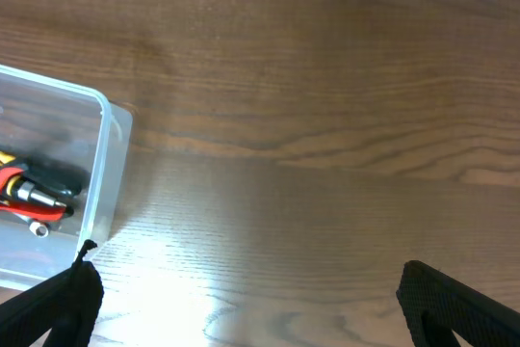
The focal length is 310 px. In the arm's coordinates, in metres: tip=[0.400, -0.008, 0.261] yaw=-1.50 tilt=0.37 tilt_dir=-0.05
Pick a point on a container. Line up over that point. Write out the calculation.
Container: at (37, 117)
Where the gripper would land: (238, 187)
Error right in the image ≈ -0.230 m
Error up in the image ≈ 0.080 m
Image right, in the arm's axes = (cos(yaw), sin(yaw)) = (cos(-1.50), sin(-1.50)) = (0.071, -0.997)
Image up, in the arm's axes = (-sin(yaw), cos(yaw)) = (0.997, 0.071)
Move = error right · image right + error up · image up = -0.230 · (0.071, -0.997) + 0.080 · (0.997, 0.071) = (0.063, 0.235) m
Target = tip + move = (0.400, -0.008) + (0.063, 0.235) = (0.463, 0.227) m
Distance to move = √(0.063² + 0.235²) = 0.243 m
Lined up before the move (within 0.02 m)? 0.243 ≥ 0.02, so no
